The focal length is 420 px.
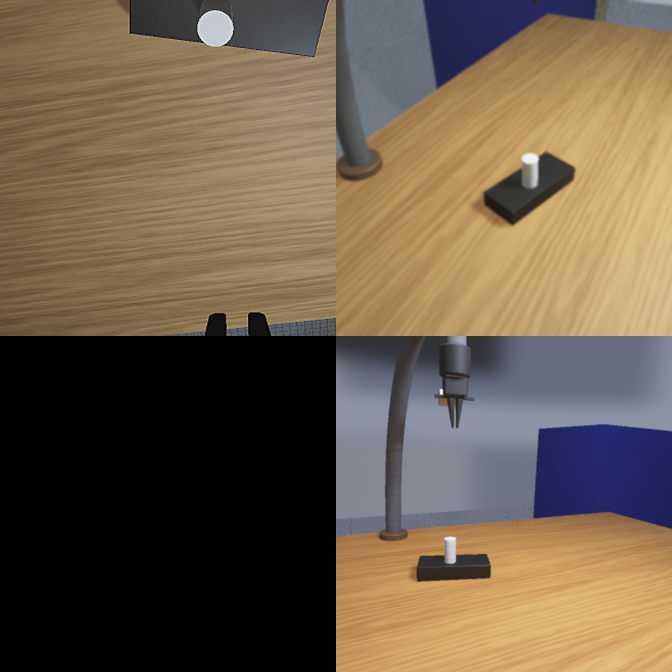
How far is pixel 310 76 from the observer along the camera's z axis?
419mm

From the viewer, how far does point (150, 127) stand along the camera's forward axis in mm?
475

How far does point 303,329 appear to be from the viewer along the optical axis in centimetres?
209.9

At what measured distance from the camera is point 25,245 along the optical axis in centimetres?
60.4

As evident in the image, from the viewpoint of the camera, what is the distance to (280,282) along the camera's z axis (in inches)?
23.63

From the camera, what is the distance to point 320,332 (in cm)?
210.2

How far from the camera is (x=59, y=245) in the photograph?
59.8 cm

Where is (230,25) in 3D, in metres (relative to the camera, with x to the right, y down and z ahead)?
(0.047, -0.107, 0.311)

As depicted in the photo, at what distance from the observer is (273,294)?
24.28 inches

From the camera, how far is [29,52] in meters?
0.44
